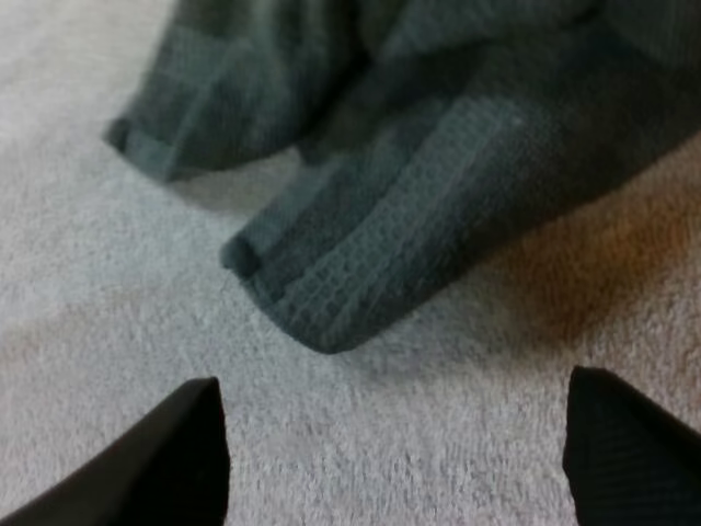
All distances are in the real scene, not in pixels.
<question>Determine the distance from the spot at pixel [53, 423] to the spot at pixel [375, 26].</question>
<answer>210mm</answer>
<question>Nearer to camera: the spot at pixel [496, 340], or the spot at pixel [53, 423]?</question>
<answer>The spot at pixel [496, 340]</answer>
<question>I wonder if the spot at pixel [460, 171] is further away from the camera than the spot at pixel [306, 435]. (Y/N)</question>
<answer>N</answer>
